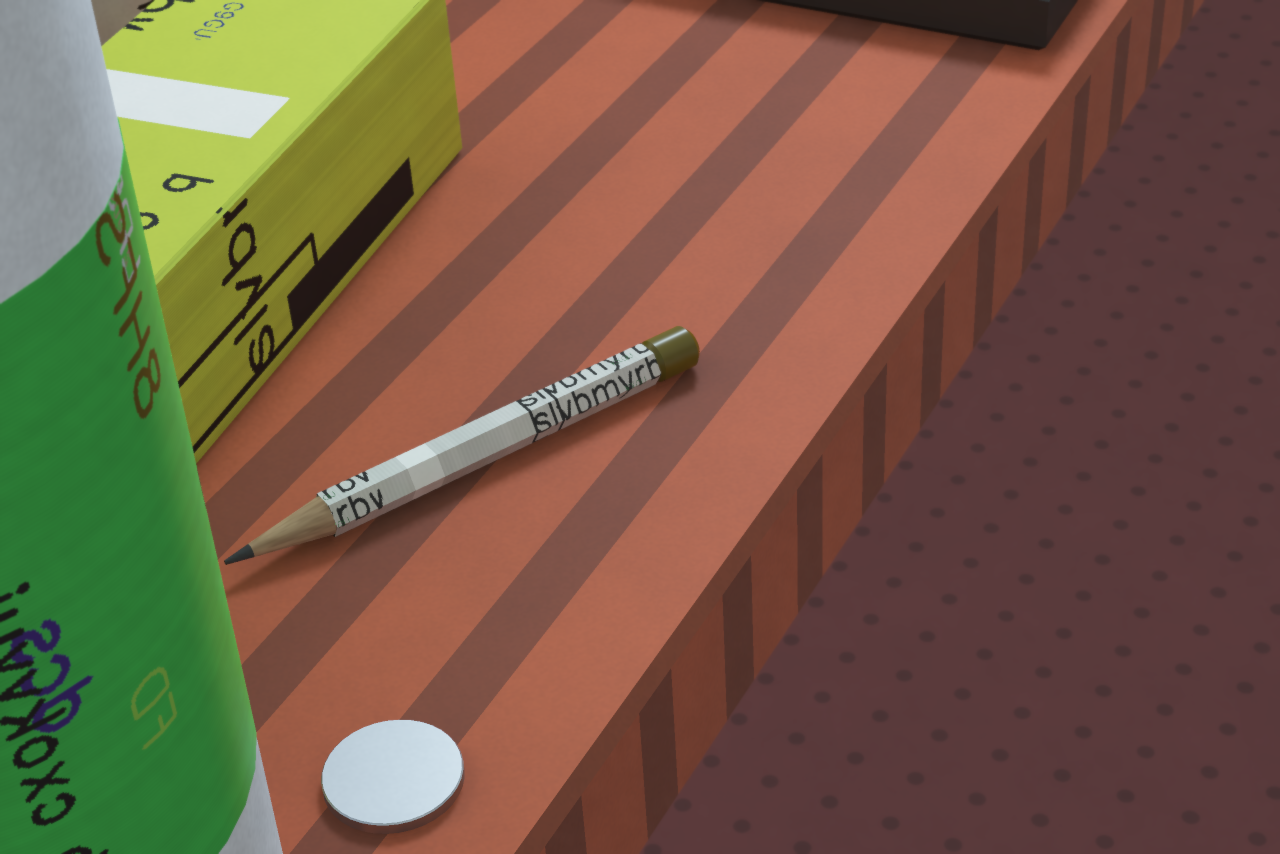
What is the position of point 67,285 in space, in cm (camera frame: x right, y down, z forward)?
(-4.8, -1.2, 18.3)

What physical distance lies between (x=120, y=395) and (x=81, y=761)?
0.119 feet

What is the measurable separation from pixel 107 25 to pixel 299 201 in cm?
10.7

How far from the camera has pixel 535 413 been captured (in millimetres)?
340

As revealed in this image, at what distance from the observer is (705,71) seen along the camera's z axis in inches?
17.17

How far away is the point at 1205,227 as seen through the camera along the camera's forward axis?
1977 mm

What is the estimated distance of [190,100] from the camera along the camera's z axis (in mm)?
364

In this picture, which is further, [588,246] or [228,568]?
[588,246]

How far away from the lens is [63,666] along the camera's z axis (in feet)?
0.65

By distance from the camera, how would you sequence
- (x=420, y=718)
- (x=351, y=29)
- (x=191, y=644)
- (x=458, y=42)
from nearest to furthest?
(x=191, y=644) < (x=420, y=718) < (x=351, y=29) < (x=458, y=42)

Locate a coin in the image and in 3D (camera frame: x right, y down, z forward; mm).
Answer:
(392,776), at (-33, 46, 287)

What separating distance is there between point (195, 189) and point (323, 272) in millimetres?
36

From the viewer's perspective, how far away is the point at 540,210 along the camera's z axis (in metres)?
0.40

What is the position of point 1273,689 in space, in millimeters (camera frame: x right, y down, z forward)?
(441, 183, 1518)

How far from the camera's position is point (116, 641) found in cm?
20.2

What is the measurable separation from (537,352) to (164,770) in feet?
0.52

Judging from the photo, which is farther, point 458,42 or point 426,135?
point 458,42

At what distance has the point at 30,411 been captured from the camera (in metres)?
0.18
